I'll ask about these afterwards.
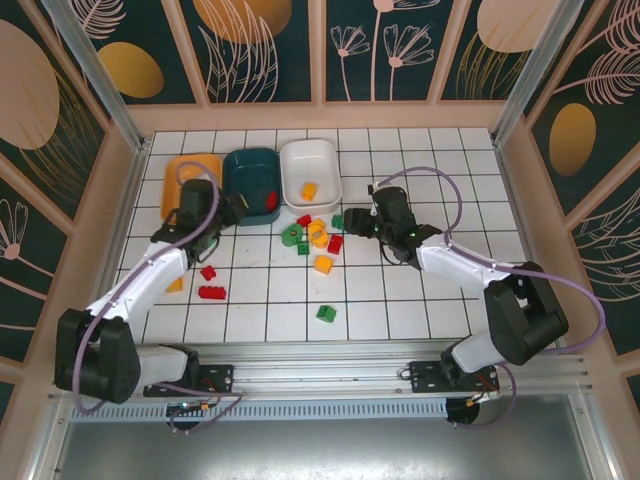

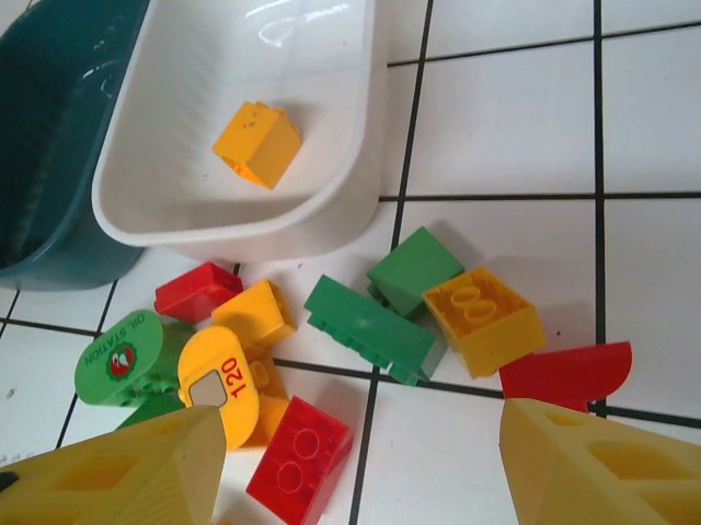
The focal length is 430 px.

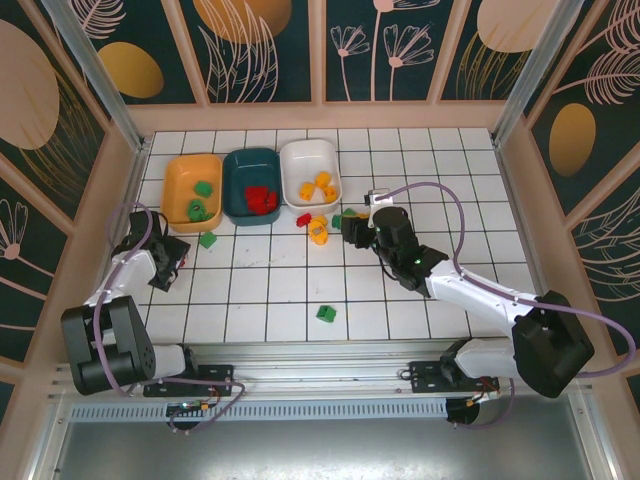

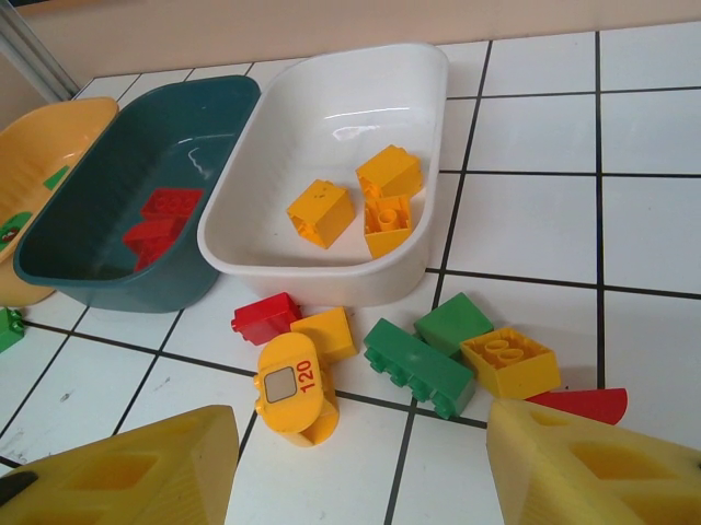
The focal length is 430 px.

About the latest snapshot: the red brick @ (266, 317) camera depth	11.2 inches
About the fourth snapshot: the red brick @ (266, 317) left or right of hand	left
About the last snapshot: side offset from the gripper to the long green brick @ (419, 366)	1.4 inches to the right
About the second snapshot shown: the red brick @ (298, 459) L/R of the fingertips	left
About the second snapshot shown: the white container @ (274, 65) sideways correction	2.3 inches to the left
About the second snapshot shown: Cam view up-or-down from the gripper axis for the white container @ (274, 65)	up
